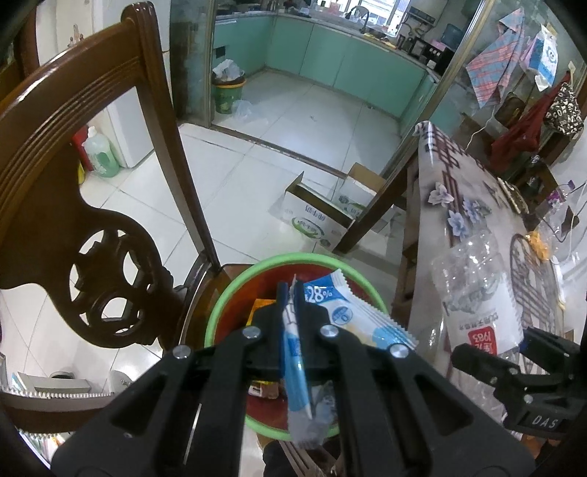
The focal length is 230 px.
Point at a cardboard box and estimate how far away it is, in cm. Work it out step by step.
Position in the image: (306, 211)
Opposite edges: (285, 190), (340, 238)
Size in the image = √((340 − 285)² + (238 − 190)²) = 73 px
Real size ≈ 32.8 cm
Distance = focal length × real size / size in the image = 230 × 32.8 / 73 = 103.3 cm
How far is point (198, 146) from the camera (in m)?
1.294
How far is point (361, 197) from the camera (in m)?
1.125
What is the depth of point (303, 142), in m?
1.499
